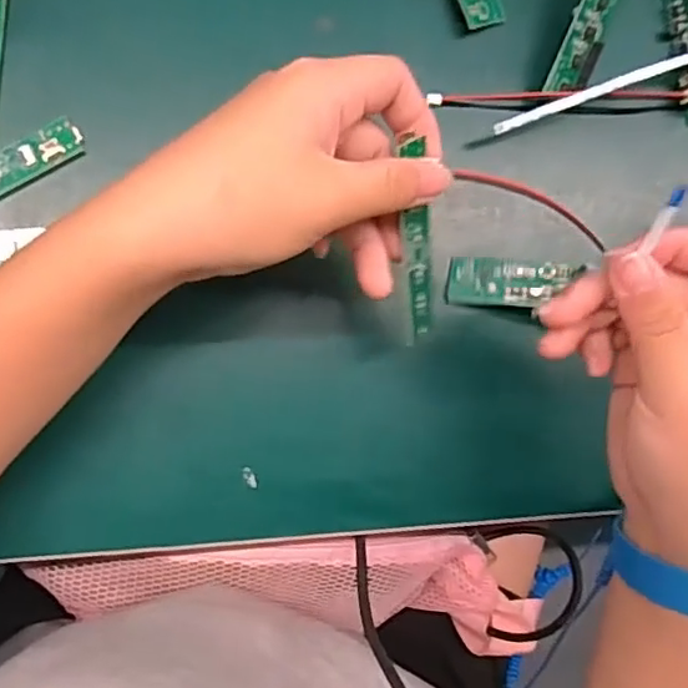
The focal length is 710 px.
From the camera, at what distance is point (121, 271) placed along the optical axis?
0.220 meters

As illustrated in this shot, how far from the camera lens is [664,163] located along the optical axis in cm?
37.7

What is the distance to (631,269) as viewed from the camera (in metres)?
0.260

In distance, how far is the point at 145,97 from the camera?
323 mm

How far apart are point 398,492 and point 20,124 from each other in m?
0.244

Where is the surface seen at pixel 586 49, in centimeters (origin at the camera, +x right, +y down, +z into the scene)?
(10.9, -13.4, 35.3)

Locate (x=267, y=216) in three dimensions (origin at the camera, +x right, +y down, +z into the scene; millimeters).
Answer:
(-26, -40, 229)

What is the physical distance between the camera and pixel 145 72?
32.4 centimetres

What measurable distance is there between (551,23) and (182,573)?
0.334 metres

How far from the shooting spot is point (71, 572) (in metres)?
0.370

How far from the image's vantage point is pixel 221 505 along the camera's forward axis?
12.74 inches

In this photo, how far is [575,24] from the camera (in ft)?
1.138

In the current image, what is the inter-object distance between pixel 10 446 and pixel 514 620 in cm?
33.0

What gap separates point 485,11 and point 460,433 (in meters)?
0.198

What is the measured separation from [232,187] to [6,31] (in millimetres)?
165

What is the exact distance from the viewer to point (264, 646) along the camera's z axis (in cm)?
31.7

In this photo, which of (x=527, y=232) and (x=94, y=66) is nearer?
(x=94, y=66)

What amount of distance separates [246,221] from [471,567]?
0.307 m

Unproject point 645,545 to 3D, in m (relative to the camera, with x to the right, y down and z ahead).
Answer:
(0.116, 0.080, 0.285)
